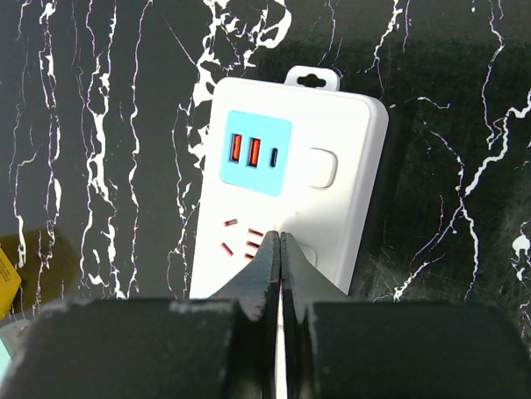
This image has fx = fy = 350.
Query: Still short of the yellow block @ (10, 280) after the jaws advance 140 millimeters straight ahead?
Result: No
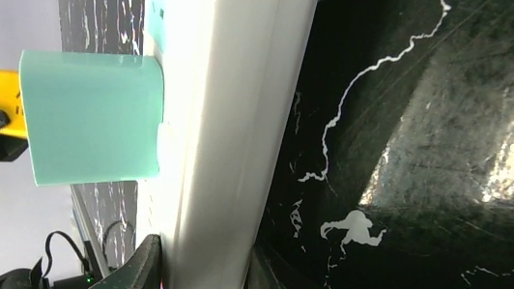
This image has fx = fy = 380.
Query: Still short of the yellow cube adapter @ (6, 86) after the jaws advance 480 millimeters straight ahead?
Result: No
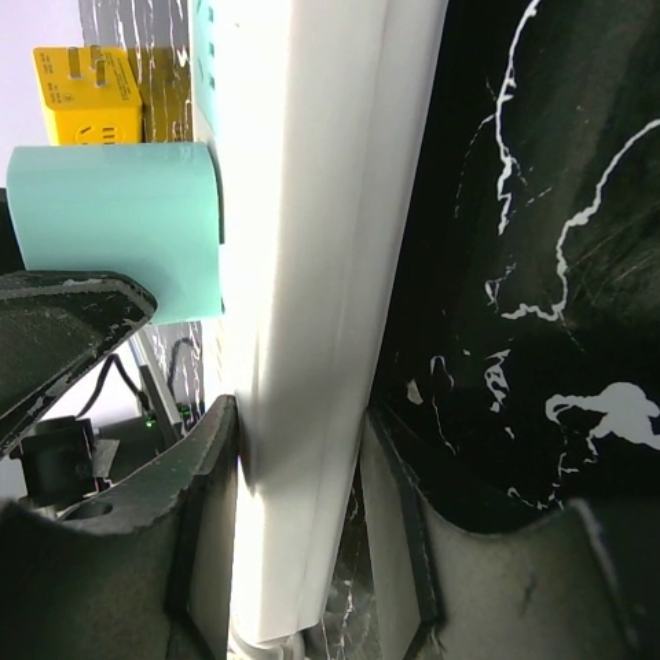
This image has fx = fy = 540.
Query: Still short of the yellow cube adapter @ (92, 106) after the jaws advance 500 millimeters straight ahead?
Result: No
